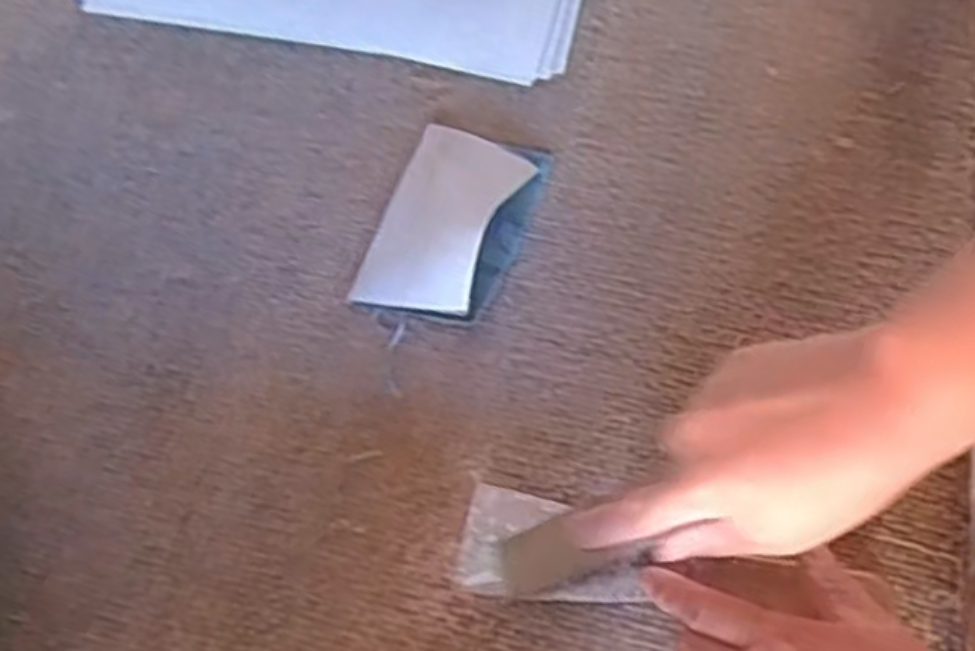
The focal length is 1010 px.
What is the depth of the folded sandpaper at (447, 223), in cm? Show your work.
Opposite edges: (487, 138), (415, 316)
Real size: about 9.6 cm
Size in the image = sqrt((487 - 415)^2 + (316 - 138)^2) = 192 px
Depth = focal length * real size / size in the image = 1010 * 9.6 / 192 = 50.5 cm
